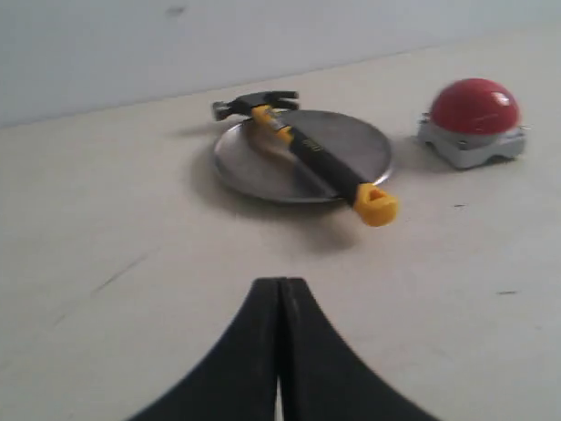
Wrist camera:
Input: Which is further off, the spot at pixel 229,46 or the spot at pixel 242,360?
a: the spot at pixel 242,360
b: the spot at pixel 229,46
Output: b
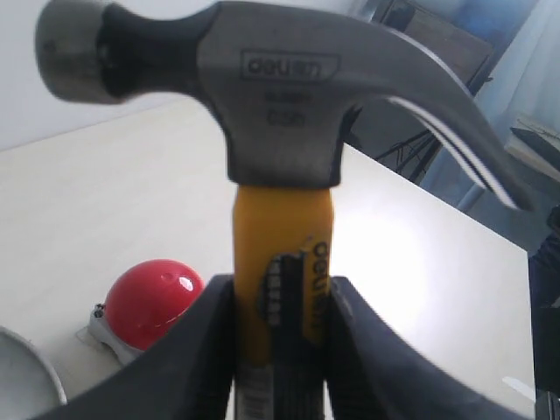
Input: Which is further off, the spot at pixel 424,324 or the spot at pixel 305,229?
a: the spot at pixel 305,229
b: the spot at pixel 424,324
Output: b
